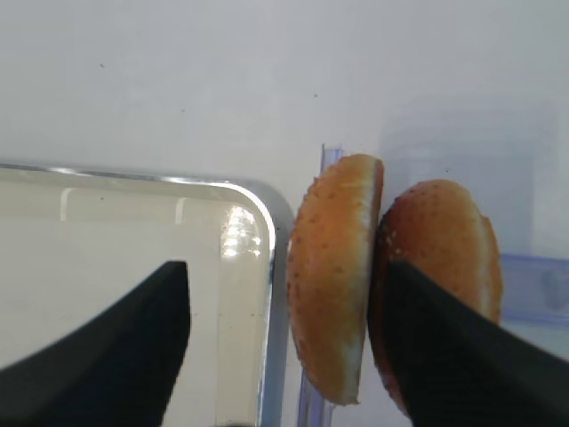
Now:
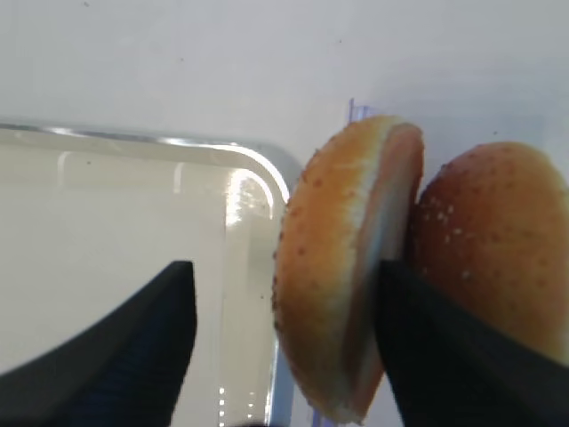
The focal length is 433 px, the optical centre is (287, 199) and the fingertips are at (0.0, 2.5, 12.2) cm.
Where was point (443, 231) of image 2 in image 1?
[388, 251]
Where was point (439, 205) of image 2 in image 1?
[387, 231]
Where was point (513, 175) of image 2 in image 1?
[437, 206]
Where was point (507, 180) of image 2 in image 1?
[432, 210]
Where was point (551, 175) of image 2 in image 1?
[466, 206]
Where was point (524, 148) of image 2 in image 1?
[449, 184]
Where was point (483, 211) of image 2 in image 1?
[415, 234]
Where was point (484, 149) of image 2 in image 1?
[422, 185]
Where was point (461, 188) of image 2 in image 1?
[401, 217]
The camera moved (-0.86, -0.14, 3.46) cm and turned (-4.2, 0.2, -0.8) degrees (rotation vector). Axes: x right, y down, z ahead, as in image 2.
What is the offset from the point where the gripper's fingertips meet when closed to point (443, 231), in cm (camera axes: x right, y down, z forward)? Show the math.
Same point in image 1: (388, 251)
Lens distortion: small
Corrected for the turn = (388, 251) rotated by (4.2, -0.2, 0.8) degrees = (385, 220)
Disparity in x = 385 − 443 = -58 px
Pixels from centre = 385 − 287 = 98 px
Depth = (focal length × move right − pixels from centre × move ahead) ÷ disparity = (433 × (-0.86) − 98 × 3.46) ÷ (-58) = (-372.38 − 339.08) ÷ (-58) = -711.46 ÷ (-58) = 12.3 cm
Right of the camera = (x − centre x) × depth ÷ focal length = (443 − 287) × 12.3 ÷ 433 = 4.4 cm
Down from the camera = (y − centre y) × depth ÷ focal length = (231 − 199) × 12.3 ÷ 433 = 0.9 cm
Offset = (right, down, depth) − fingertips = (4.4, 0.9, 12.3) − (0.0, 2.5, 12.2) = (4.4, -1.6, 0.1) cm
Between the fingers? maybe
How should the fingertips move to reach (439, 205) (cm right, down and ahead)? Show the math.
Same point in image 1: (387, 231)
Lens distortion: small
Corrected for the turn = (387, 231) rotated by (4.2, -0.2, 0.8) degrees = (385, 201)
Disparity in x = 385 − 439 = -54 px
Pixels from centre = 385 − 287 = 98 px
Depth = (focal length × move right − pixels from centre × move ahead) ÷ disparity = (433 × (-0.86) − 98 × 3.46) ÷ (-54) = (-372.38 − 339.08) ÷ (-54) = -711.46 ÷ (-54) = 13.2 cm
Right of the camera = (x − centre x) × depth ÷ focal length = (439 − 287) × 13.2 ÷ 433 = 4.6 cm
Down from the camera = (y − centre y) × depth ÷ focal length = (205 − 199) × 13.2 ÷ 433 = 0.2 cm
Offset = (right, down, depth) − fingertips = (4.6, 0.2, 13.2) − (0.0, 2.5, 12.2) = (4.6, -2.3, 1.0) cm
Between the fingers? no
